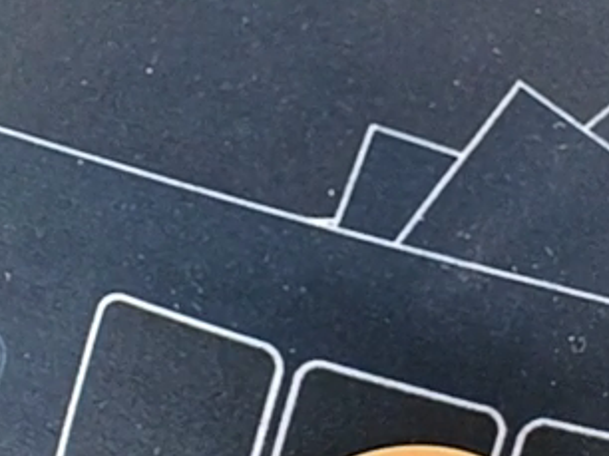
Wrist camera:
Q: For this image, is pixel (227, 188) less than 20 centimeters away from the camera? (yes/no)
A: Yes.
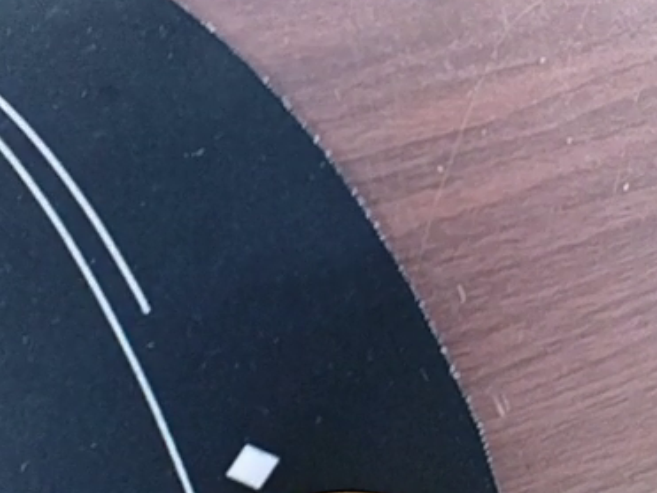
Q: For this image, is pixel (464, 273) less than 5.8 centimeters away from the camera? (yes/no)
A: No.
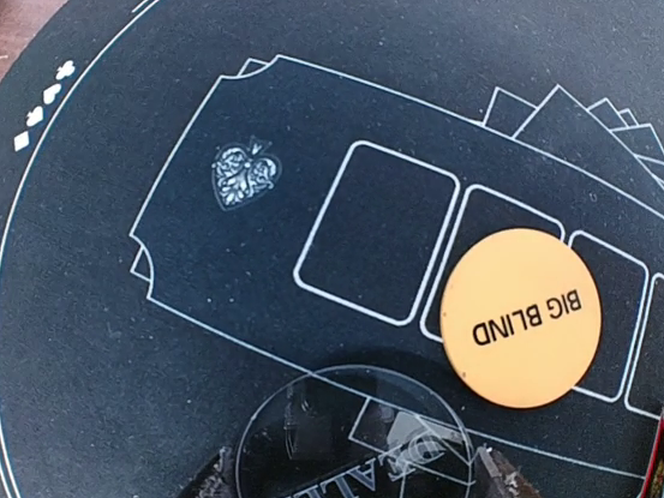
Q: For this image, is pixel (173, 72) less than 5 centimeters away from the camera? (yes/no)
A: No.
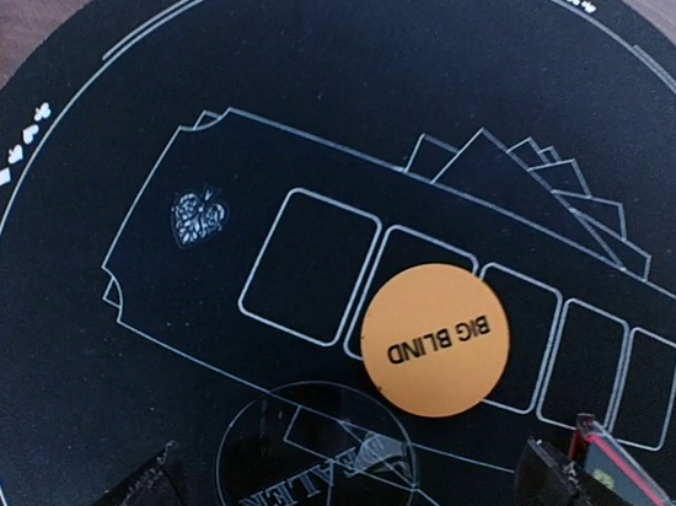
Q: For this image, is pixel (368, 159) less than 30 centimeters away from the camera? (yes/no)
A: Yes.
